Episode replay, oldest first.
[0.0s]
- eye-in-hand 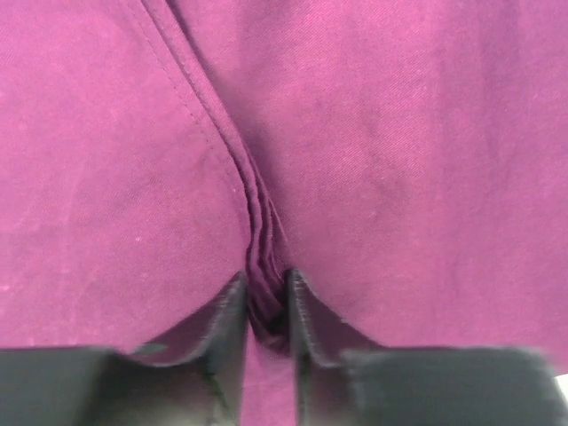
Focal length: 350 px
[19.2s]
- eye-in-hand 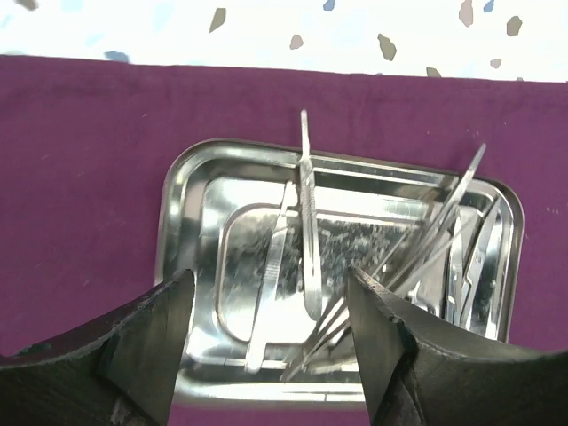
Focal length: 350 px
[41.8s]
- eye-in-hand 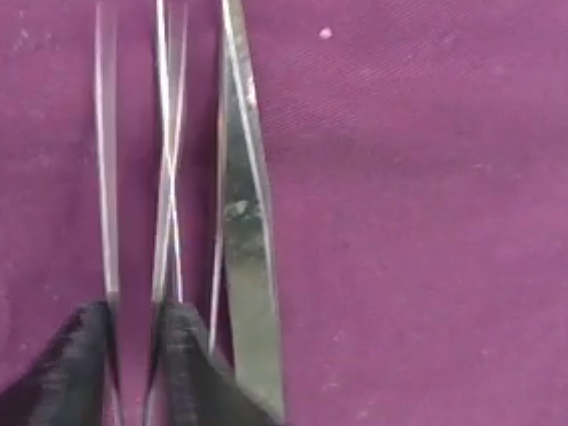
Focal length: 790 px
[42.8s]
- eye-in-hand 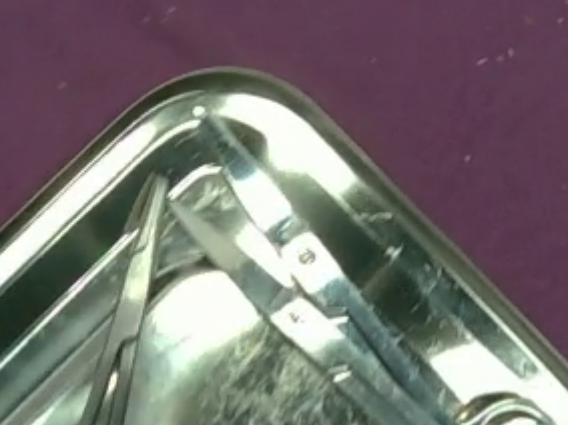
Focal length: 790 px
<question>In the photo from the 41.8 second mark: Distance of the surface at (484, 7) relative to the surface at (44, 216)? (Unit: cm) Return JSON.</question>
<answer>{"answer_cm": 10.0}</answer>
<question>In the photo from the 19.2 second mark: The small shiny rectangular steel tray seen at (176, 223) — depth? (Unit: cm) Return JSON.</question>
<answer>{"answer_cm": 21.1}</answer>
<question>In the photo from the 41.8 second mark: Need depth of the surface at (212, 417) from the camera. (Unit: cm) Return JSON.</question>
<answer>{"answer_cm": 9.2}</answer>
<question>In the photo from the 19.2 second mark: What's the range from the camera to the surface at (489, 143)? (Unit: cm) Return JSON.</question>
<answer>{"answer_cm": 25.1}</answer>
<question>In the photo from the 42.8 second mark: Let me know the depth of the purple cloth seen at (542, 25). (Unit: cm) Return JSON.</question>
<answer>{"answer_cm": 23.7}</answer>
